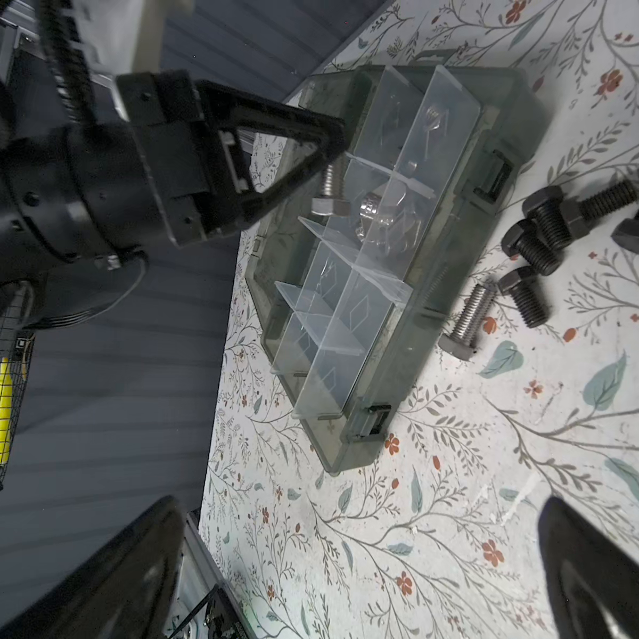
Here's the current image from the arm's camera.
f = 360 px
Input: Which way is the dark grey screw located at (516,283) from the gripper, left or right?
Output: From what I can see, right.
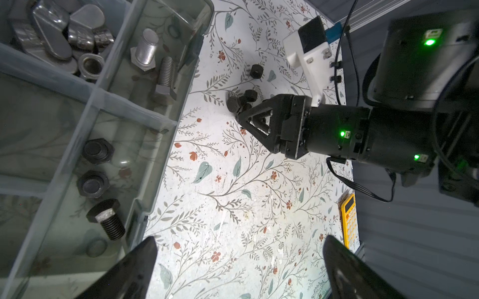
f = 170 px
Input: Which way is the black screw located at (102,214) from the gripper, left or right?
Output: From what I can see, left.
